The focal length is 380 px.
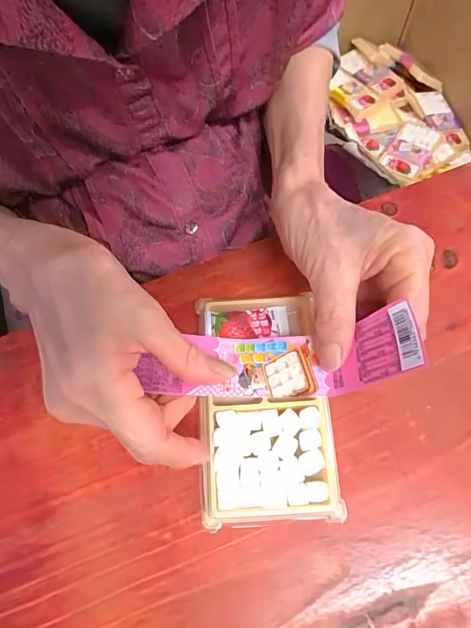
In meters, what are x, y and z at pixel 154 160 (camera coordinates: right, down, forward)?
(-0.060, -0.113, 0.283)

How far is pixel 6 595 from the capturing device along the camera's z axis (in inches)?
8.23

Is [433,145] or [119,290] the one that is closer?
[119,290]

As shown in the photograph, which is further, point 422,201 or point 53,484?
point 422,201

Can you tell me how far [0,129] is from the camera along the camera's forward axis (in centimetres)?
24.2

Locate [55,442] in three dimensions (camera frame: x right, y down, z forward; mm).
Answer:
(-110, 79, 235)

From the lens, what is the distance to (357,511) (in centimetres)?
21.8

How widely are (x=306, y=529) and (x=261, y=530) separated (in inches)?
0.98

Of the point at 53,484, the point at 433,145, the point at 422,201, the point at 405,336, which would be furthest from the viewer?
the point at 433,145

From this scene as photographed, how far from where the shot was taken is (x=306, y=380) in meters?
0.211

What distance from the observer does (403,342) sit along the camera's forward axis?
0.184m

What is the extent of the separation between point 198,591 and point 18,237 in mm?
211

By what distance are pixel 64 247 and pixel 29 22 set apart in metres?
0.094

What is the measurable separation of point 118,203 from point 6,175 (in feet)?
0.237

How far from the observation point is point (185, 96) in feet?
0.865

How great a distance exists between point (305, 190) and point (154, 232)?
0.130m

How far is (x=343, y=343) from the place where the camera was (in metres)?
0.204

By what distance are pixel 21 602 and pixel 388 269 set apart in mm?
264

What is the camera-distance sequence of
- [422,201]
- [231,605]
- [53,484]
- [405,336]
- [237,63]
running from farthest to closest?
[422,201] > [237,63] > [53,484] > [231,605] > [405,336]

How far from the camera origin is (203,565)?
8.32 inches

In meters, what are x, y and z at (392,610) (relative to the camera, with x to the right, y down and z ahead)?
(0.082, 0.155, 0.201)

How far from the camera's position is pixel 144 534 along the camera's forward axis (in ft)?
0.709

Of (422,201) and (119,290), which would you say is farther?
(422,201)
